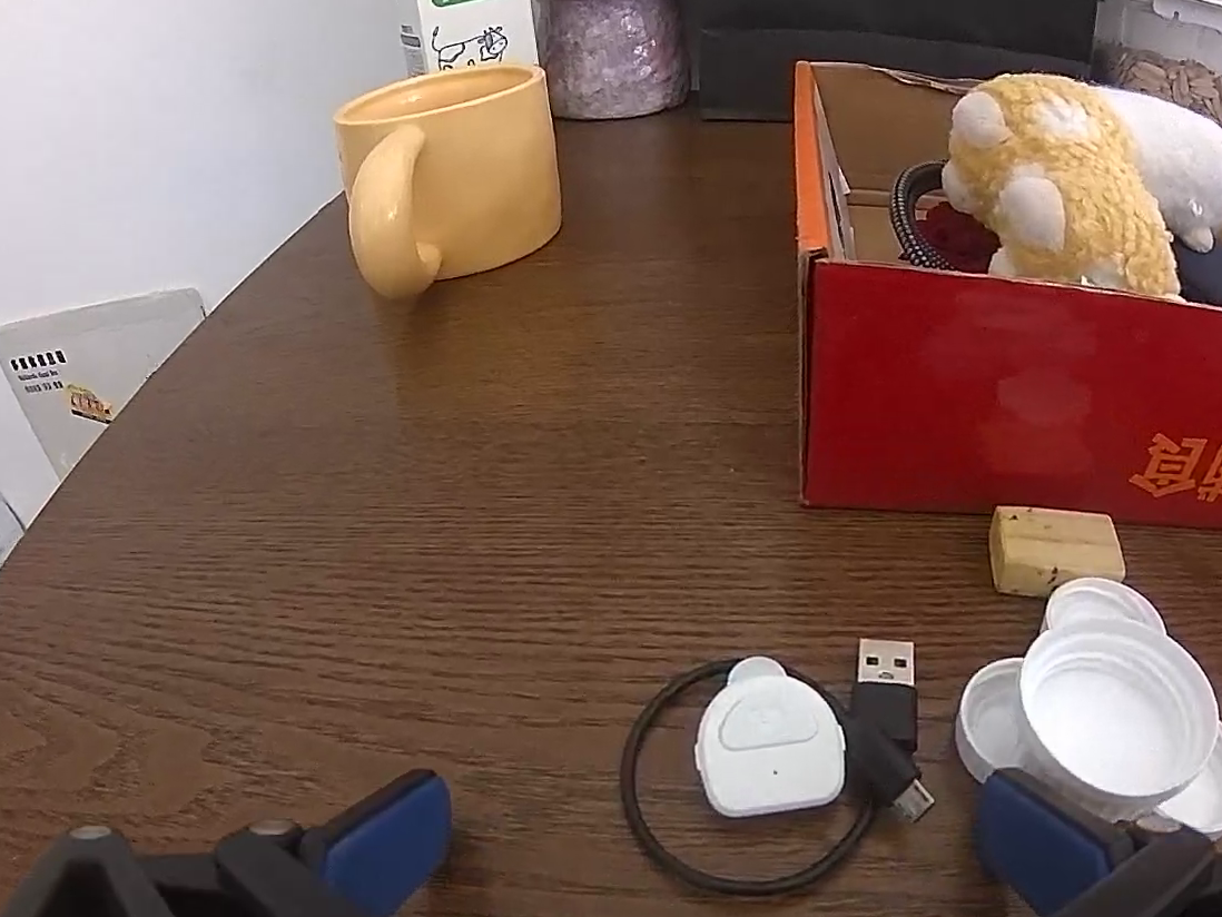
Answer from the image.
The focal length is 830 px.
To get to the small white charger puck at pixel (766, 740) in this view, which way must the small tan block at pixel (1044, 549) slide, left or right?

left

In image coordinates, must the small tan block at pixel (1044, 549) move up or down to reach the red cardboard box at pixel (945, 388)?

up

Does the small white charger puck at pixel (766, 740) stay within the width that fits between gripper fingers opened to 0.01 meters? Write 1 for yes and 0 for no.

0

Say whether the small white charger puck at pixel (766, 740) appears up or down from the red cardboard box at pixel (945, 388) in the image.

down

